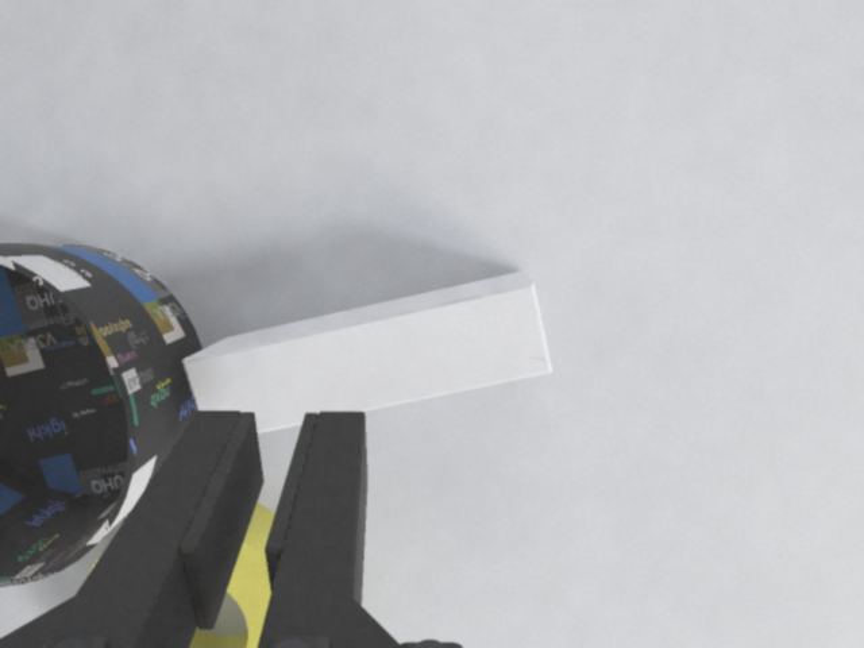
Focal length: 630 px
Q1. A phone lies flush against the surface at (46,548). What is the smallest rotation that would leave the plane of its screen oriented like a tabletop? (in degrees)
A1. ~87°.

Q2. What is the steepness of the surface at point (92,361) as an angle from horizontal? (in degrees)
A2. ~0°.

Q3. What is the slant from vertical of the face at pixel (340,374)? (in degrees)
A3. ~90°.

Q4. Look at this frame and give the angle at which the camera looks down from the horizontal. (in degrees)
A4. ~79°.

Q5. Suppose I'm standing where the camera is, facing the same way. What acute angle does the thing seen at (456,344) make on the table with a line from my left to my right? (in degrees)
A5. ~13°.

